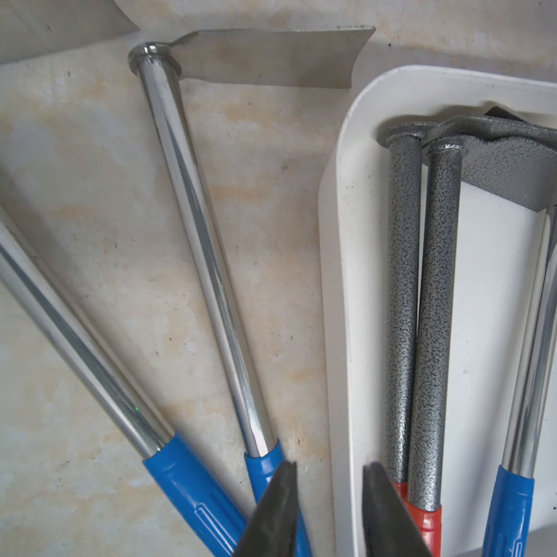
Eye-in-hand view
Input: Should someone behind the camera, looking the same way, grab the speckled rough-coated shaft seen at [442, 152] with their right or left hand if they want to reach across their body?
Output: Left.
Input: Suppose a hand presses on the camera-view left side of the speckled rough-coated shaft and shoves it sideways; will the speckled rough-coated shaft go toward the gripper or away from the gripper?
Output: Away from the gripper.
